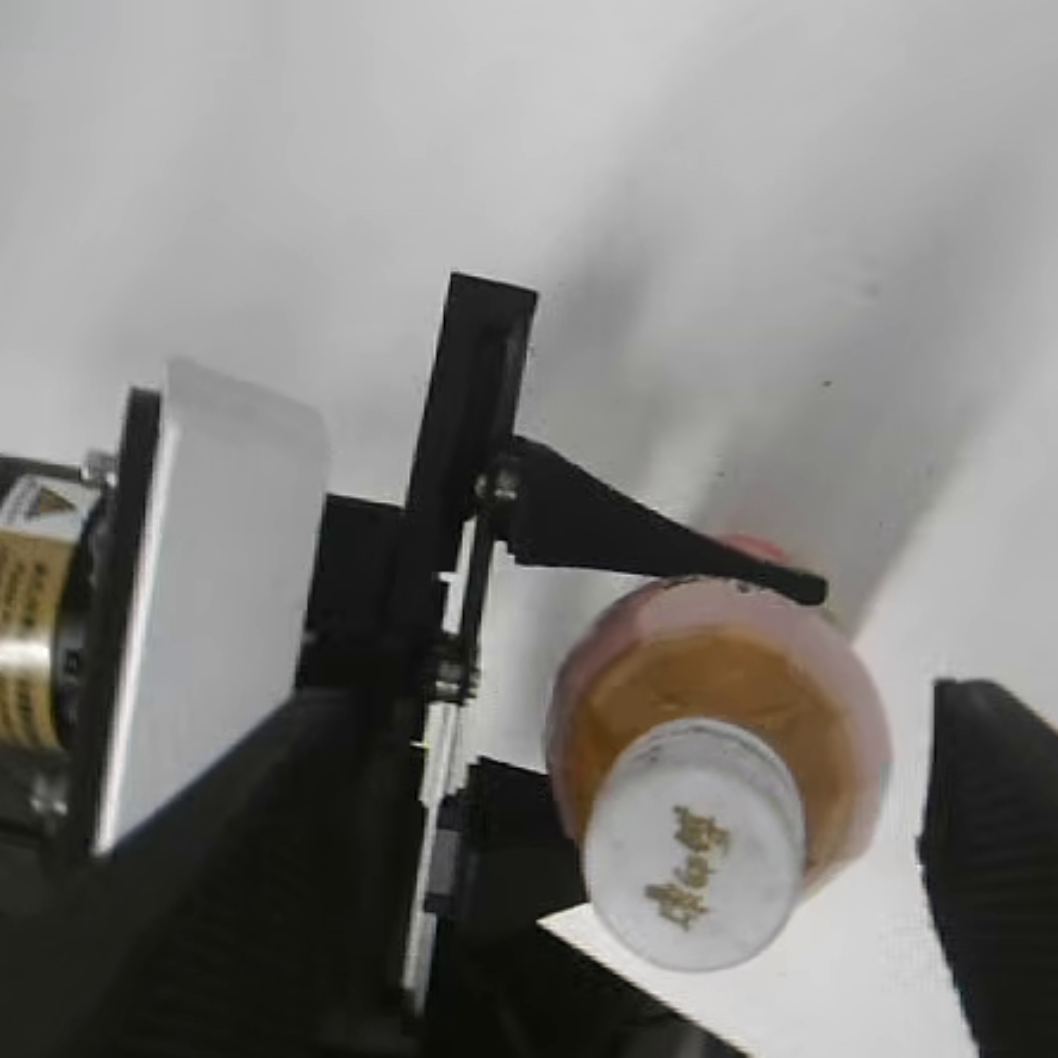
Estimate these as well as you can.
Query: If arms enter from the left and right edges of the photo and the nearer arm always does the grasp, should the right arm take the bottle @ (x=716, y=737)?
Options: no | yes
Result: yes
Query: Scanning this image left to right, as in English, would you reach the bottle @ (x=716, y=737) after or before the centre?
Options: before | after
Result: after
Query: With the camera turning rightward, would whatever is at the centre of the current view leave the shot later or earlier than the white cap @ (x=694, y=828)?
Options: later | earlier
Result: earlier
